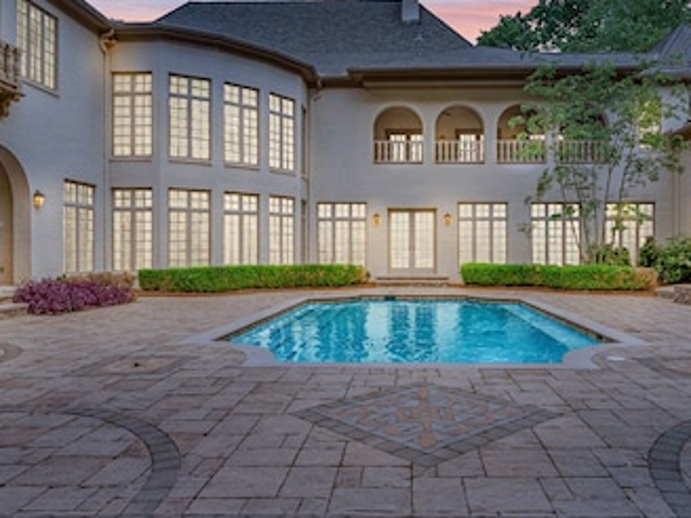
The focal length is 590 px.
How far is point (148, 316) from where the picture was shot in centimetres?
1062

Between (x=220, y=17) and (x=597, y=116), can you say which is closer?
(x=597, y=116)

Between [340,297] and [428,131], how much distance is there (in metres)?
7.03

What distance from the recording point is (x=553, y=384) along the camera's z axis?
511 centimetres

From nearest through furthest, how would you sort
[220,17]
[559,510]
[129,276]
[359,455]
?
[559,510]
[359,455]
[129,276]
[220,17]

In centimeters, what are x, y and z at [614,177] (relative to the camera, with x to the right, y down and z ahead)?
(825, -247, 1729)

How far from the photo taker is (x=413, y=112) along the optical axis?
19034 millimetres

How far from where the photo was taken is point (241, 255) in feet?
55.2

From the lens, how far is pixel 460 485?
304 cm

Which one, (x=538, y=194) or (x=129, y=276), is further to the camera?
(x=538, y=194)

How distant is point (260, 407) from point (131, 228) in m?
12.4

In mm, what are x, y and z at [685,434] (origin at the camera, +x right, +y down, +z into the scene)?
(2257, 1164, 3678)

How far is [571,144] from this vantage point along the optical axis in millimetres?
16541

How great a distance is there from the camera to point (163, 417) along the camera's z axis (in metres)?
4.42

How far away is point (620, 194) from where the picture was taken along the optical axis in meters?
15.7

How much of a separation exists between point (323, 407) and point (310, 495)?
159 cm

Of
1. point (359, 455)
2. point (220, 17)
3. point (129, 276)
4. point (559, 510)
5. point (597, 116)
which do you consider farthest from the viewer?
point (220, 17)

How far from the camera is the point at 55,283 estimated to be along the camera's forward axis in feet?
39.0

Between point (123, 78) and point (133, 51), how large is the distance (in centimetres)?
77

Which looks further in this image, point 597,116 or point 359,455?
point 597,116

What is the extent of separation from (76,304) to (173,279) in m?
3.09

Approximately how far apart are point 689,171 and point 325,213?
36.6 ft

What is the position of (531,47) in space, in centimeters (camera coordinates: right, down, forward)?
(990, -1112, 3025)
